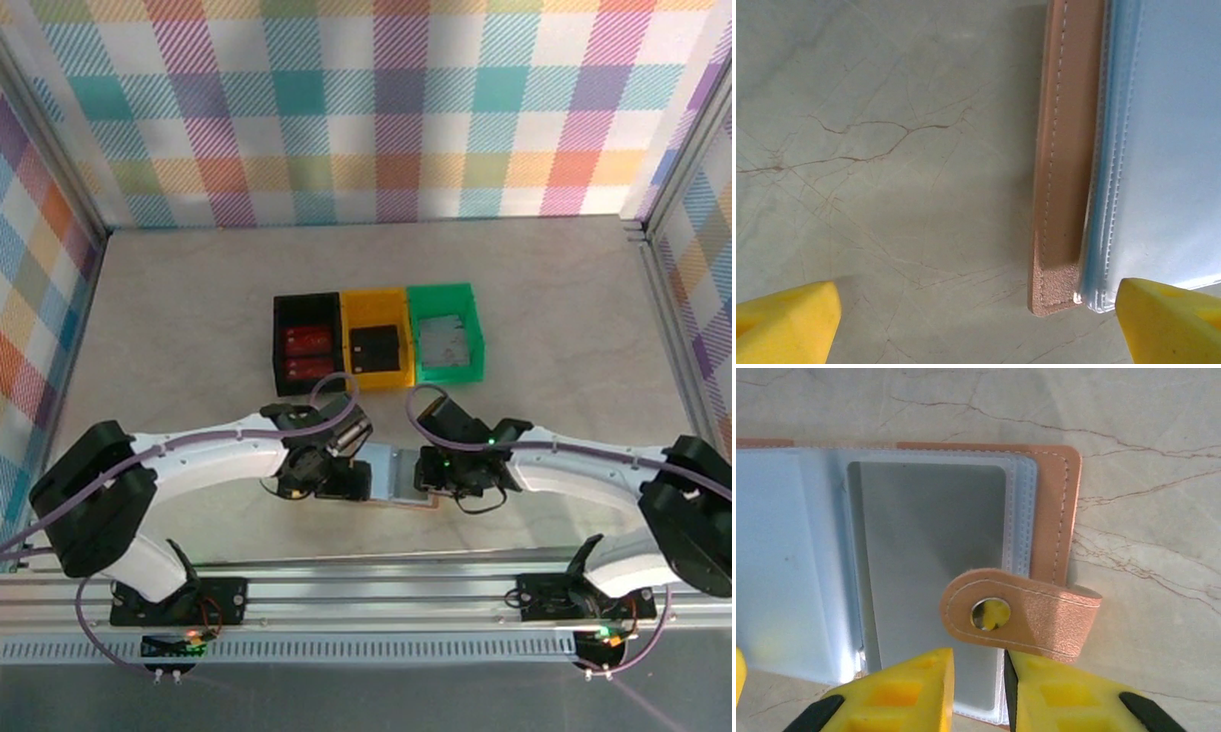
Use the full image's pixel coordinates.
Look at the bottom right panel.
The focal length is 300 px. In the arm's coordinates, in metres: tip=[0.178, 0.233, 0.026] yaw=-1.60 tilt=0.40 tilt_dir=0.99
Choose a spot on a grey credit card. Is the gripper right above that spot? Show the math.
Grey credit card: pixel (929, 542)
Going straight down, the gripper lands at: (991, 644)
Error right in the picture ≈ -0.020 m
Error up in the picture ≈ 0.035 m
Picture right, in the arm's axes = (cos(yaw), sin(yaw)) = (cos(-1.60), sin(-1.60)) = (-0.029, -1.000)
Picture up, in the arm's axes = (-sin(yaw), cos(yaw)) = (1.000, -0.029)
Move = error right * picture right + error up * picture up = -0.020 * (-0.029, -1.000) + 0.035 * (1.000, -0.029) = (0.036, 0.019) m
Goal = tip + move = (0.178, 0.233) + (0.036, 0.019) = (0.214, 0.252) m
Distance to move = sqrt(0.036^2 + 0.019^2) = 0.041 m
Lined up (within 0.02 m)? 0.041 >= 0.02, so no
